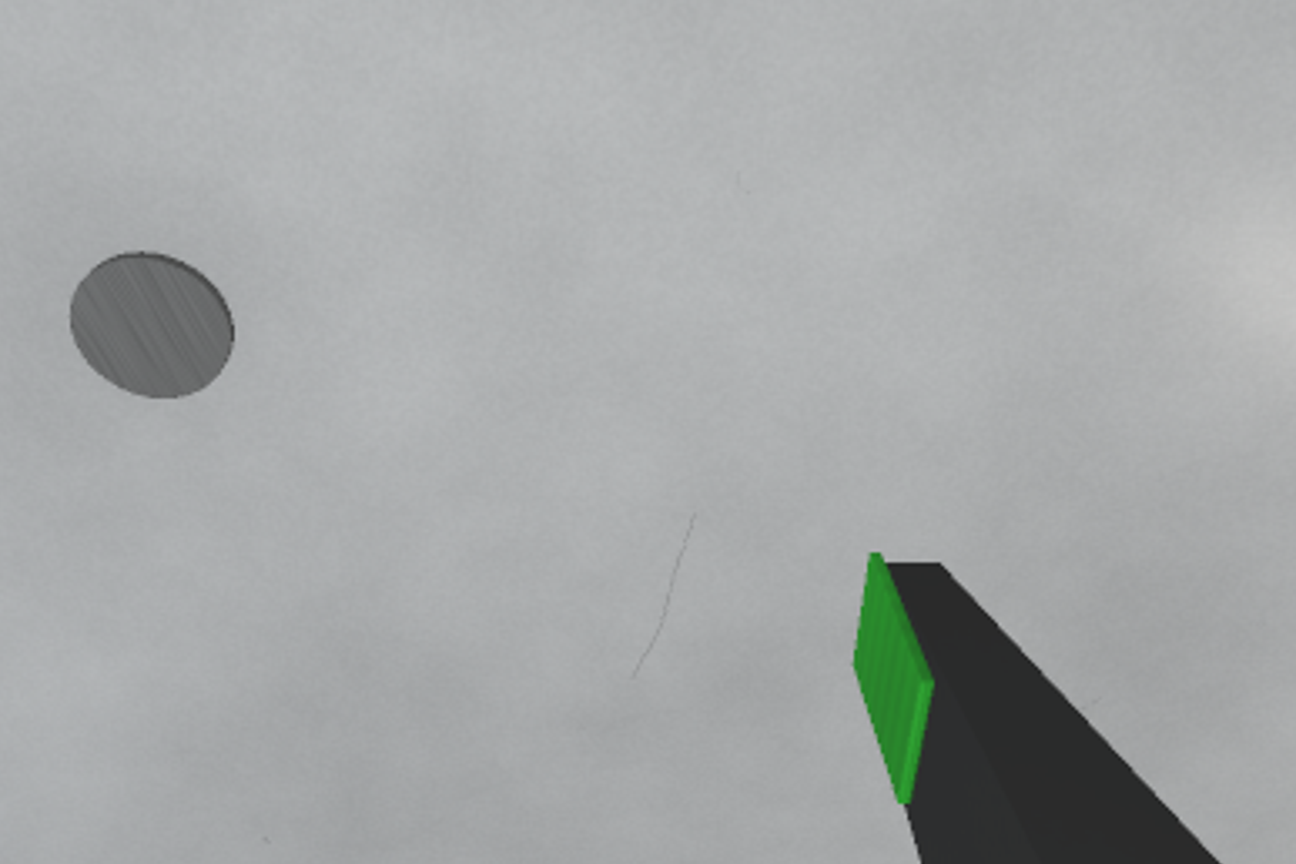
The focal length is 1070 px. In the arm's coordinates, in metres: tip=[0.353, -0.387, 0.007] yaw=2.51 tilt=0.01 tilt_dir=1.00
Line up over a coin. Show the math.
Coin: at (152, 326)
Going straight down, the gripper lands at: (380, 405)
Offset right in the image ≈ -0.026 m
Offset up in the image ≈ 0.013 m
Image right, in the arm's axes = (cos(yaw), sin(yaw)) = (cos(2.51), sin(2.51)) = (-0.807, 0.590)
Image up, in the arm's axes = (-sin(yaw), cos(yaw)) = (-0.590, -0.807)
Move = offset right × image right + offset up × image up = -0.026 × (-0.807, 0.590) + 0.013 × (-0.590, -0.807) = (0.013, -0.026) m
New position = tip + move = (0.353, -0.387) + (0.013, -0.026) = (0.366, -0.413) m
Length of the move = √(0.013² + (-0.026)²) = 0.029 m
Already lined up (within 0.02 m)? 0.029 ≥ 0.02, so no
